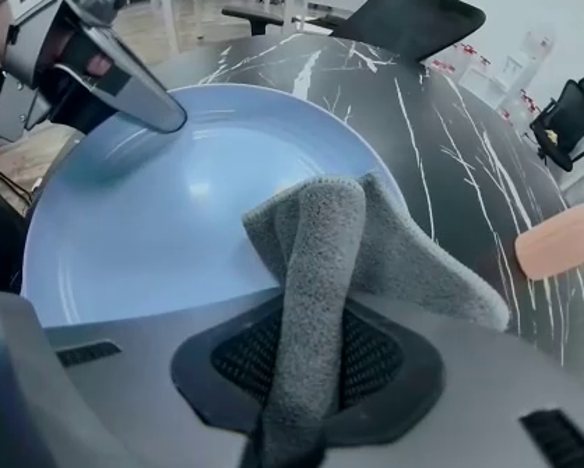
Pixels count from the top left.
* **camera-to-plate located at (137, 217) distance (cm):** 13.7
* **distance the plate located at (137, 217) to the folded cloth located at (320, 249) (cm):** 13.2
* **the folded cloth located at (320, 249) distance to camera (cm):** 9.0
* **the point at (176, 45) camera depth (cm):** 88.5
